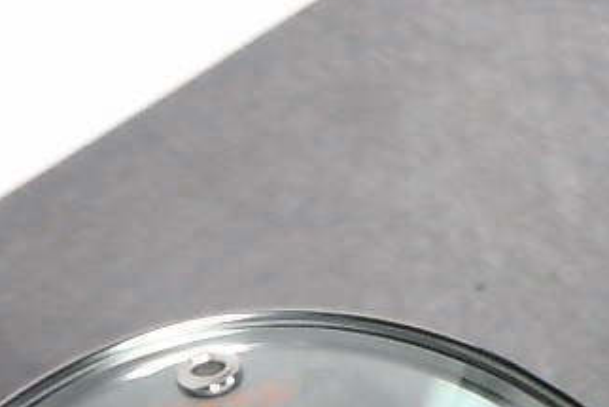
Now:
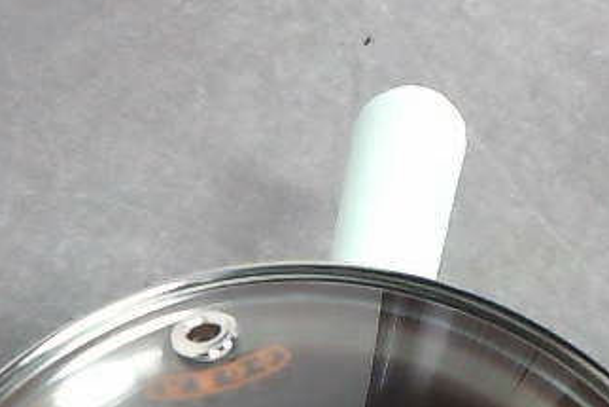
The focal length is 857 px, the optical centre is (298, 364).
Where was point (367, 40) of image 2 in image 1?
[479, 287]
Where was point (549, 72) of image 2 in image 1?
out of view
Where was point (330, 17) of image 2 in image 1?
[453, 264]
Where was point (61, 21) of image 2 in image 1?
[252, 234]
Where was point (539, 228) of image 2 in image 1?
out of view
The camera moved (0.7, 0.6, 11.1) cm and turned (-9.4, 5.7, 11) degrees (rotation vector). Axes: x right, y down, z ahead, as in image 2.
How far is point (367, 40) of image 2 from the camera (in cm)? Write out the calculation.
In image 1: (479, 287)
Lens distortion: small
Corrected for the turn = (479, 287) rotated by (9.4, -5.7, -11) degrees = (364, 119)
Shift in y = 119 - 40 = 79 px
Pixels from centre = 119 - 364 = -245 px
Depth = (focal length * move down - pixels from centre * move ahead) / shift = (857 * 0.6 - (-245) * 11.1) / 79 = (514.2 - (-2719.5)) / 79 = 3233.7 / 79 = 40.9 cm
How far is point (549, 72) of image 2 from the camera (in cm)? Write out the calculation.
In image 1: out of view, so can't triangulate
Estimated depth ≈ 40.4 cm
